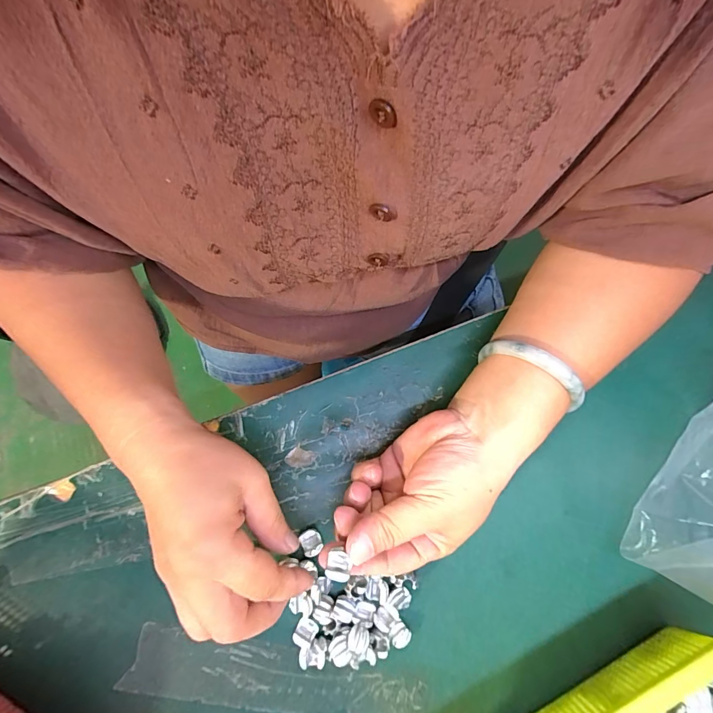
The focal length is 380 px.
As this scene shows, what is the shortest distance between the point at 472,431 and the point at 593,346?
0.090 m

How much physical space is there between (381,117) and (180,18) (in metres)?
0.080

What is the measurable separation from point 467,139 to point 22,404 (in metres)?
1.243

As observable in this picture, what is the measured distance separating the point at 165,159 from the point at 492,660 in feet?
1.200

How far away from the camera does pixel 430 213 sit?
19.3cm

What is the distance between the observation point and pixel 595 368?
23.2cm

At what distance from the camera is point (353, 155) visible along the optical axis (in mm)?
172

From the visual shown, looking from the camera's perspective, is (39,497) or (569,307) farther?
(39,497)

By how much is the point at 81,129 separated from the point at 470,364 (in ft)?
0.865

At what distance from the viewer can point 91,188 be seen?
180 mm

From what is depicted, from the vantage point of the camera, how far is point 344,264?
0.753 feet

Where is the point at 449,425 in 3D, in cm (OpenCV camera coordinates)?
(5.6, 4.2, 22.9)

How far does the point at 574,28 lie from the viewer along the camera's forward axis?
13.9 centimetres

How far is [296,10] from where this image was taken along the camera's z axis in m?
0.138

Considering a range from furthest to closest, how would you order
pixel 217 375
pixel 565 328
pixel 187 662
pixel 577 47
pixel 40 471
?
pixel 40 471 → pixel 217 375 → pixel 187 662 → pixel 565 328 → pixel 577 47

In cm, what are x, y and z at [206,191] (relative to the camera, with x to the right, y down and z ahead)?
(-7.0, -7.7, 17.6)

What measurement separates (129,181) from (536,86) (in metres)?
0.180

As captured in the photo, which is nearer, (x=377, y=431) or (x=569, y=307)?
(x=569, y=307)

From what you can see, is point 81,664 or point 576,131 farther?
point 81,664

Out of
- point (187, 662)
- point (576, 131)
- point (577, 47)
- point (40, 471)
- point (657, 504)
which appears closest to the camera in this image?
point (577, 47)

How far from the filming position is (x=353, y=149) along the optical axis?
170mm

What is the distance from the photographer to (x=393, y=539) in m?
0.204

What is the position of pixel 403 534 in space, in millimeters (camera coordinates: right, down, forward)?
(25, 96, 204)
